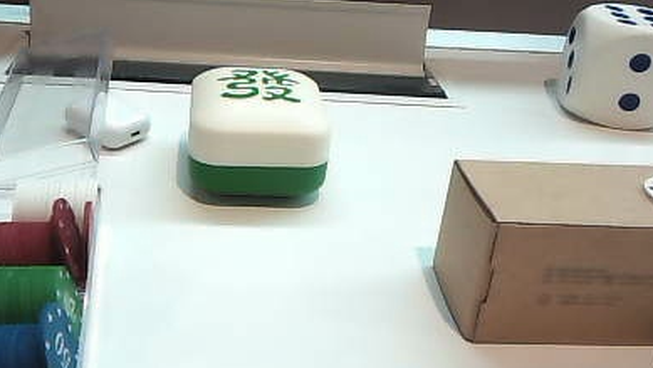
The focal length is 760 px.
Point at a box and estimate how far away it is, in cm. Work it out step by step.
Location: (553, 252)
Edge pixels: (601, 344), (605, 166)
Apparent size = √((605 − 601)² + (344 − 166)²) = 178 px
True size ≈ 8.9 cm
Depth = focal length × true size / apparent size = 760 × 8.9 / 178 = 38.0 cm
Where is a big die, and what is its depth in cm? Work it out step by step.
Location: (630, 52)
Edge pixels: (617, 126), (638, 5)
Apparent size = √((638 − 617)² + (126 − 5)²) = 123 px
True size ≈ 10.2 cm
Depth = focal length × true size / apparent size = 760 × 10.2 / 123 = 63.0 cm
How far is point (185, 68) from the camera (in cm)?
67.5
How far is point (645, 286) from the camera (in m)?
0.357
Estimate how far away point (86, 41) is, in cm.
69.4
